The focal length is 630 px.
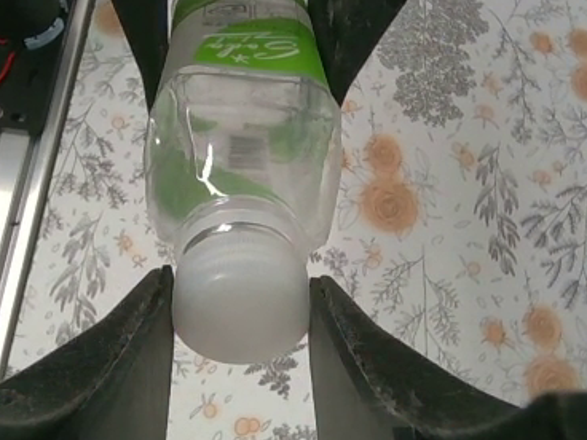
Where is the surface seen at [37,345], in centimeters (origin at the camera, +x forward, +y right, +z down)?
(41.5, -17.4, 8.5)

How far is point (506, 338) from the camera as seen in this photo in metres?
0.468

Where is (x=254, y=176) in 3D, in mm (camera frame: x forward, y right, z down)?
(171, -11, -12)

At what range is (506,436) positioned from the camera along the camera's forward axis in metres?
0.044

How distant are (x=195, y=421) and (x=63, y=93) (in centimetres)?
26.7

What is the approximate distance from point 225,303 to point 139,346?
1.86 inches

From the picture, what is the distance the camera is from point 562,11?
22.59 inches

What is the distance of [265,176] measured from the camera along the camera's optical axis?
0.565 ft

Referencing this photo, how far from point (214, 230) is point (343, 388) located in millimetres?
68

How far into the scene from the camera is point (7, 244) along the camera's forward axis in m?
0.438

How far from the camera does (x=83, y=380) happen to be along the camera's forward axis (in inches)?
3.24

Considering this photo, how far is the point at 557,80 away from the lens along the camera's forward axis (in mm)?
549

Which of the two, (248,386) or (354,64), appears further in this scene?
(248,386)

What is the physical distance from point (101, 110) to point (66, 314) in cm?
15.9

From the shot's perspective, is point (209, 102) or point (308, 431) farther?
point (308, 431)

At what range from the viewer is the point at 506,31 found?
0.558m

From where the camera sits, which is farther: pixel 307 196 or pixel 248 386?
pixel 248 386

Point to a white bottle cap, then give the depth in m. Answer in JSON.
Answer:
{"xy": [240, 290], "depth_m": 0.143}
